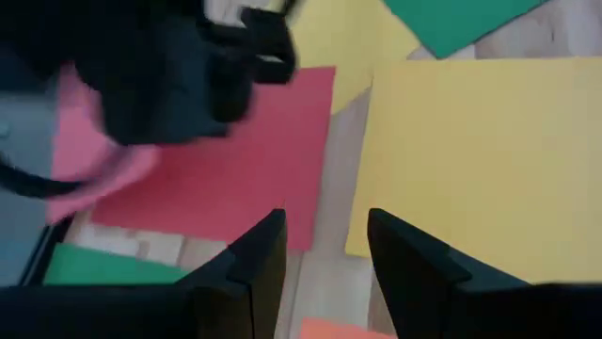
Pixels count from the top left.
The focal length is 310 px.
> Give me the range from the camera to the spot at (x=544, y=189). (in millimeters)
About 277 millimeters.
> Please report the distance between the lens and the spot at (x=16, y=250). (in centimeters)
About 39.7 centimeters.
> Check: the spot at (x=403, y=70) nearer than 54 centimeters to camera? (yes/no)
Yes.
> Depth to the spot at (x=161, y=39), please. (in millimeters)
About 136 millimeters.
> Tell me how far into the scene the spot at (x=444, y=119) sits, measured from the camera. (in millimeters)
About 329 millimeters.
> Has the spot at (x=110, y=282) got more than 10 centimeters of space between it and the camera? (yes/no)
Yes.
